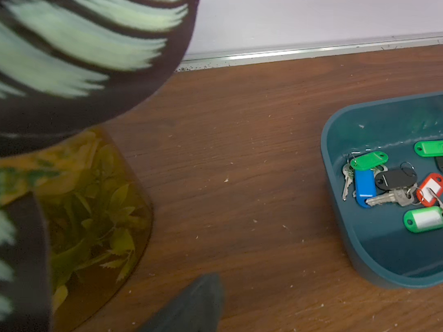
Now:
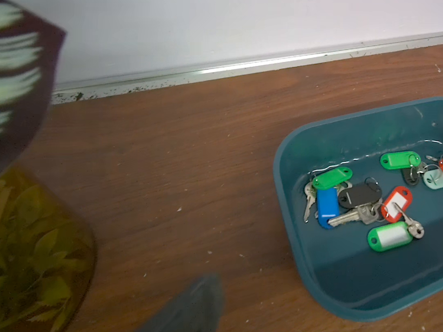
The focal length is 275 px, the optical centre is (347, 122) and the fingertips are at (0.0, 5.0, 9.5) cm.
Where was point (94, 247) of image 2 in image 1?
[151, 208]
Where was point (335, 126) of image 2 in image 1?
[375, 110]
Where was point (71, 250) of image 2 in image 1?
[136, 207]
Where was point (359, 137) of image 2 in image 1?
[395, 123]
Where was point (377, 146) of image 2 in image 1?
[412, 133]
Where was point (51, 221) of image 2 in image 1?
[117, 181]
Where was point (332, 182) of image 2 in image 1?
[369, 164]
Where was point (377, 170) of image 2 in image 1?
[411, 157]
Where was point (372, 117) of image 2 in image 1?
[410, 104]
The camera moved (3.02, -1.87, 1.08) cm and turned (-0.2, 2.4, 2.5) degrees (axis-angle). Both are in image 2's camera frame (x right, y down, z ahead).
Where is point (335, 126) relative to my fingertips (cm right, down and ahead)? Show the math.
In image 1: (375, 110)
Lens distortion: small
Corrected for the turn = (375, 110) rotated by (0.2, -2.4, -2.5) degrees = (363, 108)
Parallax in x = 363 − 335 = 28 px
Pixels from centre = 363 − 347 = 16 px
Depth = (focal length × move right − pixels from centre × move ahead) / parallax = (275 × 3.02 − 16 × 1.08) / 28 = (830.5 − 17.28) / 28 = 813.22 / 28 = 29.0 cm
Right of the camera = (x − centre x) × depth / focal length = (335 − 347) × 29.0 / 275 = -1.3 cm
Down from the camera = (y − centre y) × depth / focal length = (126 − 122) × 29.0 / 275 = 0.4 cm
From the fingertips = (right, down, depth) − fingertips = (-1.3, 0.4, 29.0) − (0.0, 5.0, 9.5) = (-1.3, -4.6, 19.5) cm
Between the fingers? no
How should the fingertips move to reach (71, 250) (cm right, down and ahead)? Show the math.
In image 1: (136, 207)
Lens distortion: small
Corrected for the turn = (136, 207) rotated by (0.2, -2.4, -2.5) degrees = (121, 218)
Parallax in x = 121 − 71 = 50 px
Pixels from centre = 121 − 347 = -226 px
Depth = (focal length × move right − pixels from centre × move ahead) / parallax = (275 × 3.02 − (-226) × 1.08) / 50 = (830.5 − (-244.08)) / 50 = 1074.58 / 50 = 21.5 cm
Right of the camera ≈ -21.7 cm
Down from the camera ≈ 9.3 cm
From the fingertips = (right, down, depth) − fingertips = (-21.7, 9.3, 21.5) − (0.0, 5.0, 9.5) = (-21.7, 4.3, 12.0) cm
Between the fingers? no
